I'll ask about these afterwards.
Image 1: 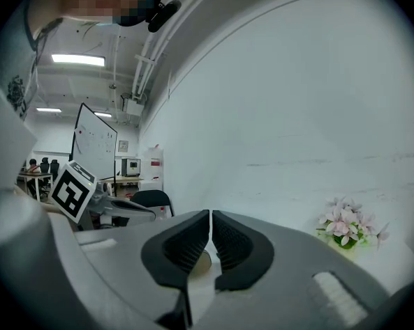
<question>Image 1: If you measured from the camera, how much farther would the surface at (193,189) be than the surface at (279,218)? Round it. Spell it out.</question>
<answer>forty-five centimetres</answer>
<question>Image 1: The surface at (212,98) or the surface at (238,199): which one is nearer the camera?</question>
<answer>the surface at (238,199)</answer>
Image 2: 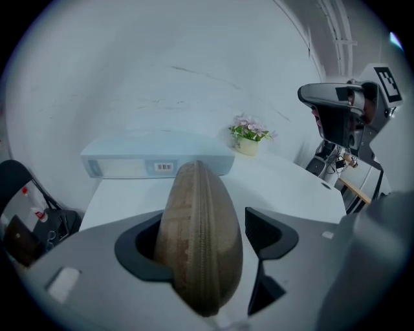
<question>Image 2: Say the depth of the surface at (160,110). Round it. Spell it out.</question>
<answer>thirty-one centimetres</answer>
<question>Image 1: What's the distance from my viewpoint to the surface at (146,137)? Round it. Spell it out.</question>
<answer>two hundred forty-two centimetres</answer>
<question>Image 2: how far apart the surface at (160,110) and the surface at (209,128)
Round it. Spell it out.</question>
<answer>twenty-two centimetres</answer>
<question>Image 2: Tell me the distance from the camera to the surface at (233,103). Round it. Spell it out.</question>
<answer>forty-two centimetres</answer>
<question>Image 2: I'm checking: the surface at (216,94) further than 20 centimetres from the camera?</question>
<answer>yes</answer>
